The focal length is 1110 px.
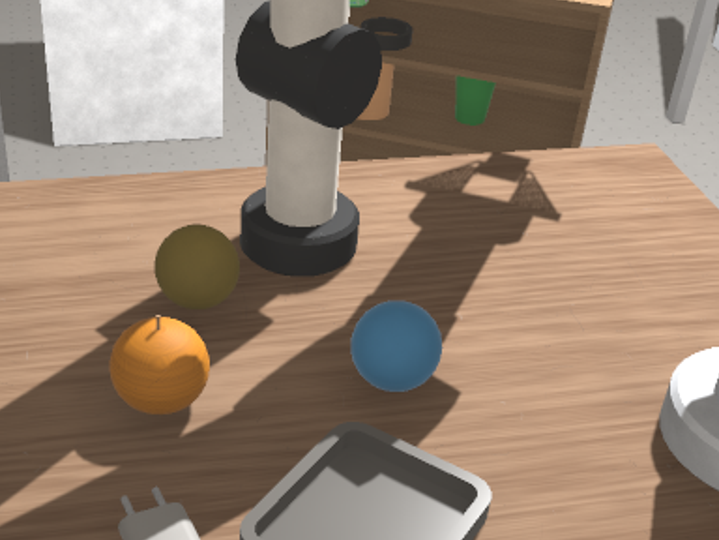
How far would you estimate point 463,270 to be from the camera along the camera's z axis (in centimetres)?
87.5

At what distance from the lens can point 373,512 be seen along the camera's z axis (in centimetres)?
64.6

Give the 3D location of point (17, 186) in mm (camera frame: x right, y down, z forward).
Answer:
(-288, -70, 928)

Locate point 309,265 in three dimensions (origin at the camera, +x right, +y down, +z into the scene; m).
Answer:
(-0.038, -0.003, 0.841)

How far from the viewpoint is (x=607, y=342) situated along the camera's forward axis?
812 mm

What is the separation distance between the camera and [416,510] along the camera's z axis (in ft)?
2.134

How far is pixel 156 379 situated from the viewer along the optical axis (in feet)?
2.199

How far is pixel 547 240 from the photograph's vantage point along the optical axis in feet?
3.025

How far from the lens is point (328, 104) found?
0.773m

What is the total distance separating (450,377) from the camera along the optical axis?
763 mm

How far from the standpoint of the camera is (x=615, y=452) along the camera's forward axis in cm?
71.3
